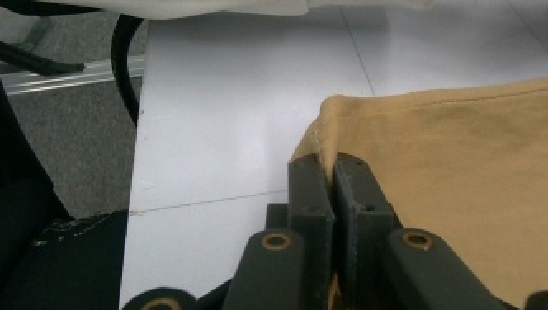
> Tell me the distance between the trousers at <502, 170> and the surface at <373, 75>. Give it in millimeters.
Roughly 71 millimeters in a straight line.
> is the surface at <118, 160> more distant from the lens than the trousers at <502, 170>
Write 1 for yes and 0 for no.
1
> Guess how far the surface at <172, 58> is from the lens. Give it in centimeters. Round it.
It's 19 centimeters away.
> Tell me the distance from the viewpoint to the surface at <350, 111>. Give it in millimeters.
Around 148 millimeters.
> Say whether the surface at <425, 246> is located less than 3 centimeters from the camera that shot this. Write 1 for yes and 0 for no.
0
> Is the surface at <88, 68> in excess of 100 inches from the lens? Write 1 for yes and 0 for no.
0
